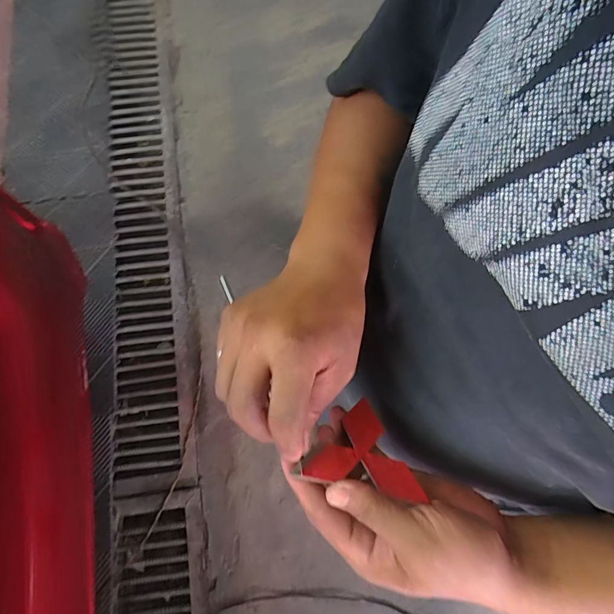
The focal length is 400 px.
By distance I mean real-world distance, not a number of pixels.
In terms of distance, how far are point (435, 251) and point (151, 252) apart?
1.459m

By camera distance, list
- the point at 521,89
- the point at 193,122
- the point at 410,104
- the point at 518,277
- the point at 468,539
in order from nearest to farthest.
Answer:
the point at 521,89
the point at 518,277
the point at 468,539
the point at 410,104
the point at 193,122

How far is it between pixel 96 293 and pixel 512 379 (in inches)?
60.14

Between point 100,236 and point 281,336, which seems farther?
point 100,236

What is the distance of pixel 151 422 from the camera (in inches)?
54.24

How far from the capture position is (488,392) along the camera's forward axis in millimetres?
261

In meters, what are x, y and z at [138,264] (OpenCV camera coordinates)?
(-0.640, -0.161, 1.531)

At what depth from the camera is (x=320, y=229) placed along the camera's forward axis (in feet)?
1.006

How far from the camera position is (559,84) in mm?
181

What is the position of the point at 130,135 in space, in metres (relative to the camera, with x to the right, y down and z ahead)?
(-0.764, -0.740, 1.746)

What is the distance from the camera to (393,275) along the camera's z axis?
31.3 centimetres

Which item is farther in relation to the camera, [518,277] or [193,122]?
[193,122]

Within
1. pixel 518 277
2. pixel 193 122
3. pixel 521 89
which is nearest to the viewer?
pixel 521 89

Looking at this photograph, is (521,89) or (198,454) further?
(198,454)

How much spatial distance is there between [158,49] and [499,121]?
212.0 cm

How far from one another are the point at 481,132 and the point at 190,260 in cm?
142.5

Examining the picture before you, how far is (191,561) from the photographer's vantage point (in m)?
1.252

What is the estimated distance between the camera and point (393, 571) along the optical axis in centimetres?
25.3

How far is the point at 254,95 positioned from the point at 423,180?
5.402 ft

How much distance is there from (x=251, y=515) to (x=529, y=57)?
1398 mm

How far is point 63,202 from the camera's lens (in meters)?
1.568

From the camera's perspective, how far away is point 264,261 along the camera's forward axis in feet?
5.074

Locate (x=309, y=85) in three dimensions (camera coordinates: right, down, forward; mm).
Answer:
(12, -963, 1757)
